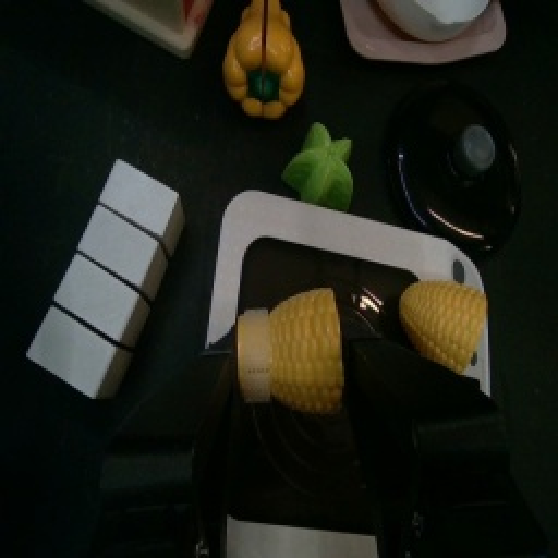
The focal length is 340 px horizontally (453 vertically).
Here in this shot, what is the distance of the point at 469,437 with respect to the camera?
72mm

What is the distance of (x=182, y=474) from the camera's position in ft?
0.228

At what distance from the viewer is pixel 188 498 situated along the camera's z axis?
69mm

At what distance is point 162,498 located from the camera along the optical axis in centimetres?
6.9

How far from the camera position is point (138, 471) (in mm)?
69

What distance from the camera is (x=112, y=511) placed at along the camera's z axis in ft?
0.226

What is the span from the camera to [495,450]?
72mm
